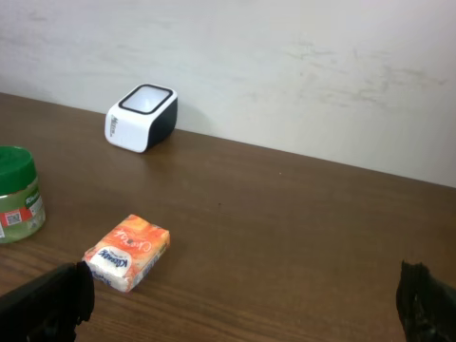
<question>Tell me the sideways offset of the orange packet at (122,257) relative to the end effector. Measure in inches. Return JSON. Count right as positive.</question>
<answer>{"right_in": -4.3}</answer>
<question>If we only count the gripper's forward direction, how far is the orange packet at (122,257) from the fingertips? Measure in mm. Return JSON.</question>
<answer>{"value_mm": 158}</answer>
